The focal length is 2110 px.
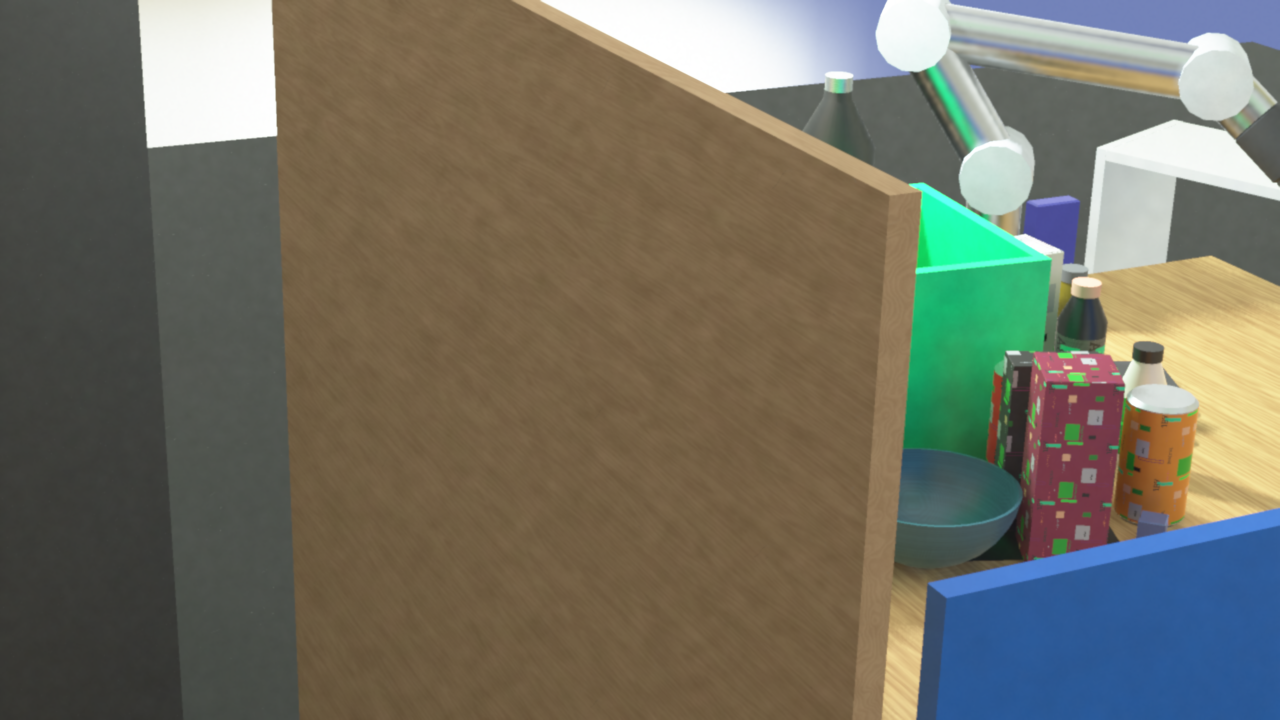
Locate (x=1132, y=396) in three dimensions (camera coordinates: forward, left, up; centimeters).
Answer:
(194.9, -45.5, -3.4)

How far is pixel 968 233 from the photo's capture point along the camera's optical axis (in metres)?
2.123

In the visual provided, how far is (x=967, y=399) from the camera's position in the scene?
6.646 ft

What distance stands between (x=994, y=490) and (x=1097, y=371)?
162 mm

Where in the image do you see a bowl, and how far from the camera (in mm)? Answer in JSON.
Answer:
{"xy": [951, 501], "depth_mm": 1956}

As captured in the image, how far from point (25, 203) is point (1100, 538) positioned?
1561 millimetres

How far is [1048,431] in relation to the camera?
182.9 centimetres

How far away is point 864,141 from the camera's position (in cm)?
228.6

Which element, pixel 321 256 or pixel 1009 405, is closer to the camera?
pixel 1009 405

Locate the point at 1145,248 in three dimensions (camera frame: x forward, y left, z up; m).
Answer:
(3.212, -0.770, 0.170)

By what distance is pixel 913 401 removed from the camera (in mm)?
2004

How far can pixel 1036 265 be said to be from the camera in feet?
6.560

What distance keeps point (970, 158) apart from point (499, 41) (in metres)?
0.960

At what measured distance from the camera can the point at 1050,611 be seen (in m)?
1.245

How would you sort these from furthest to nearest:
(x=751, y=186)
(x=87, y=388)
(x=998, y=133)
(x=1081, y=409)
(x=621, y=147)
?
(x=87, y=388) → (x=998, y=133) → (x=1081, y=409) → (x=621, y=147) → (x=751, y=186)

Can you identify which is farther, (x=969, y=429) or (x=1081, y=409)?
(x=969, y=429)

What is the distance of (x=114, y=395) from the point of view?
2.920 m

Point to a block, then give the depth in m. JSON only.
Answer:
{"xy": [1151, 524], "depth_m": 1.923}

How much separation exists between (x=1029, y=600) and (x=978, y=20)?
1.257m
